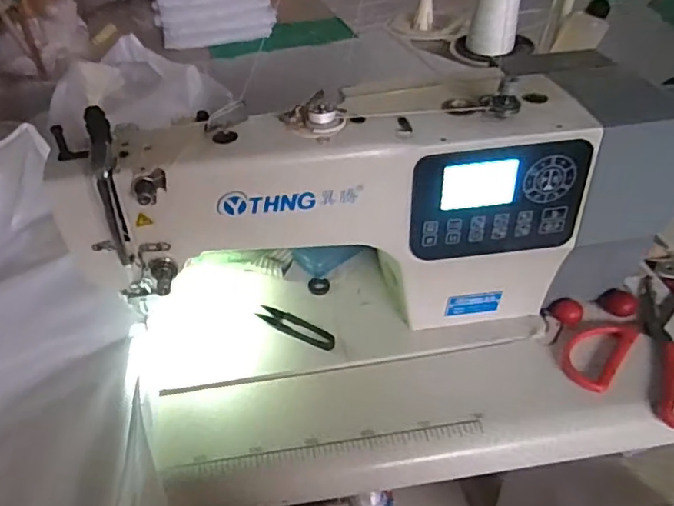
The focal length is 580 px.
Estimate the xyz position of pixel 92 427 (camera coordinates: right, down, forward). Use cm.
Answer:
(-22.7, 16.3, 51.3)

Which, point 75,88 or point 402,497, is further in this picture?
point 75,88

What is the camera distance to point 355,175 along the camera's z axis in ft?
1.594

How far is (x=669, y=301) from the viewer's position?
662mm

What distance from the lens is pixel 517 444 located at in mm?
543

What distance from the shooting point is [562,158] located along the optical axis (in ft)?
1.649

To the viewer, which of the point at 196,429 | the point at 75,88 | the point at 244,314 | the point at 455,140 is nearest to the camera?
the point at 455,140

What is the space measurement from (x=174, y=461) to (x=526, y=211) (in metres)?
0.380

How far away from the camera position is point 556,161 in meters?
0.503

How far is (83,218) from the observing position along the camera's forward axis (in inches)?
18.49

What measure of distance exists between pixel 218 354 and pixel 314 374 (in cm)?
10.5

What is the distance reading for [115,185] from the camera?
0.446 meters

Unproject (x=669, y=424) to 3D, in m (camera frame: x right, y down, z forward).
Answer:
(0.294, 0.153, 0.552)

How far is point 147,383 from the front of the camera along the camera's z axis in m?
0.552

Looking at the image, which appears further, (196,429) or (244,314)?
(244,314)

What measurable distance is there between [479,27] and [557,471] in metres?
0.661

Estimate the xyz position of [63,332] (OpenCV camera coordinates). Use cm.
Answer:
(-27.3, 8.0, 54.8)

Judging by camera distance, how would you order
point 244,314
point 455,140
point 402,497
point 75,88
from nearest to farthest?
point 455,140 → point 244,314 → point 402,497 → point 75,88

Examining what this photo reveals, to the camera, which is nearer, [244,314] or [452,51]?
[244,314]

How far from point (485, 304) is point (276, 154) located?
11.06 inches

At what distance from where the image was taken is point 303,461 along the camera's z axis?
1.708 feet

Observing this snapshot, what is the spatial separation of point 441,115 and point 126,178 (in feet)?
0.881

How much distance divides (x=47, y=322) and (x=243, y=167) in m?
0.262
